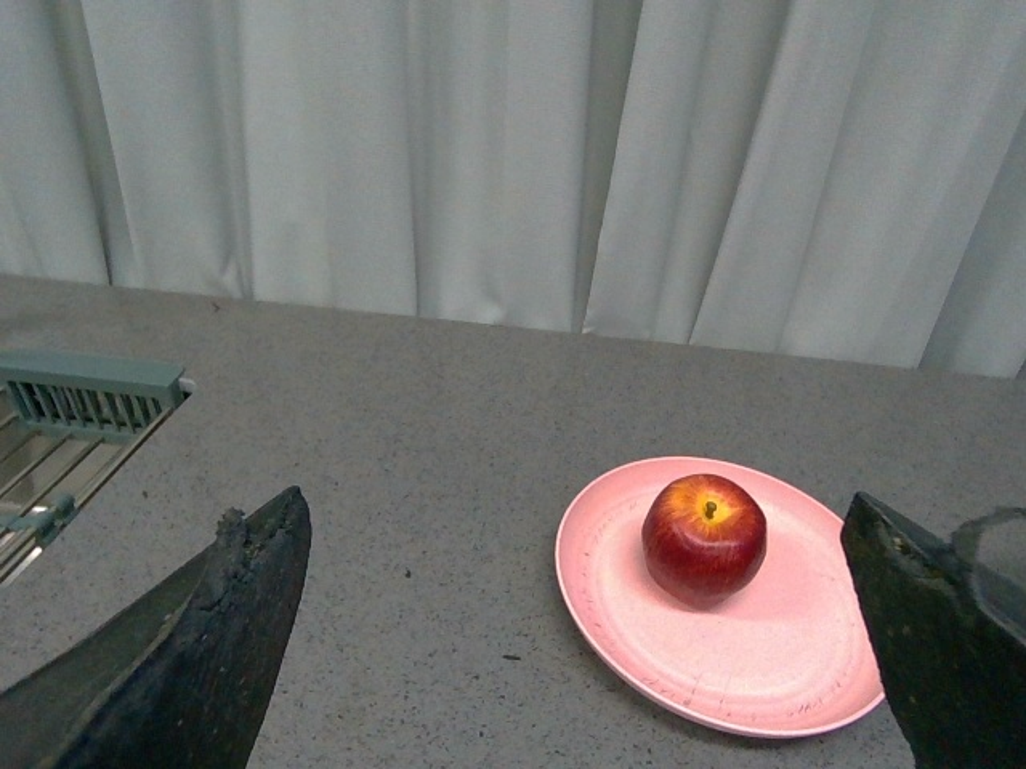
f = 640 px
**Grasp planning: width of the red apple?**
Approximately 7.3 cm.

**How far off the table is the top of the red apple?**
Approximately 7.9 cm.

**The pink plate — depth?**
Approximately 40.3 cm.

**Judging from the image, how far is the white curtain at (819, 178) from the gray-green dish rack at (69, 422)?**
Approximately 80.8 cm.

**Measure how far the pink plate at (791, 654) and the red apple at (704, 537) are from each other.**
Approximately 9.6 cm.

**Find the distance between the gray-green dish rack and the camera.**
Approximately 66.8 cm.

